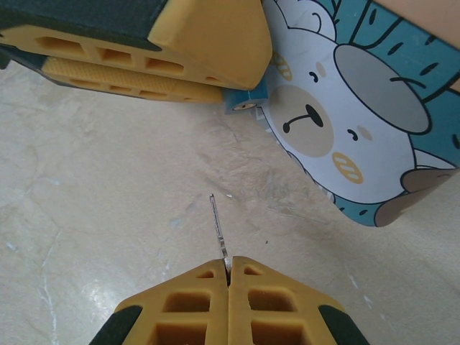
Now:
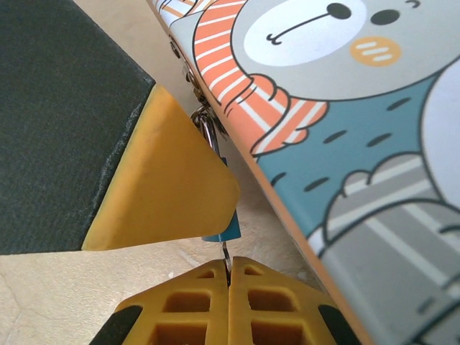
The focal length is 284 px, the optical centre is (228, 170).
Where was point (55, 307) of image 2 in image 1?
[94, 225]
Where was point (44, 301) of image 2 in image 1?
[82, 221]
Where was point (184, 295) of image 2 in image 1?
on the gripper
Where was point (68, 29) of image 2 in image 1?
out of view
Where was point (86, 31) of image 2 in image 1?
out of view
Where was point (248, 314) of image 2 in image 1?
on the gripper
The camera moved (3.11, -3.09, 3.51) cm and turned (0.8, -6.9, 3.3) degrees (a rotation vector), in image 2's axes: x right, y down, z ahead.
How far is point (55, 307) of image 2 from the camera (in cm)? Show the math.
Match in image 1: (94, 225)
Lens distortion: small
Corrected for the turn = (94, 225) rotated by (-0.8, 6.9, -3.3) degrees = (137, 233)
Parallax in x = 137 - 55 = 82 px
Pixels from centre = 137 - 228 = -91 px
Depth = (focal length * move right - pixels from centre * move ahead) / parallax = (284 * 3.11 - (-91) * 3.51) / 82 = (883.24 - (-319.41)) / 82 = 1202.65 / 82 = 14.7 cm
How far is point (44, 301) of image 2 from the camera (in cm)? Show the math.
Match in image 1: (82, 221)
Lens distortion: small
Corrected for the turn = (82, 221) rotated by (-0.8, 6.9, -3.3) degrees = (126, 229)
Parallax in x = 126 - 44 = 82 px
Pixels from centre = 126 - 228 = -102 px
Depth = (focal length * move right - pixels from centre * move ahead) / parallax = (284 * 3.11 - (-102) * 3.51) / 82 = (883.24 - (-358.02)) / 82 = 1241.26 / 82 = 15.1 cm
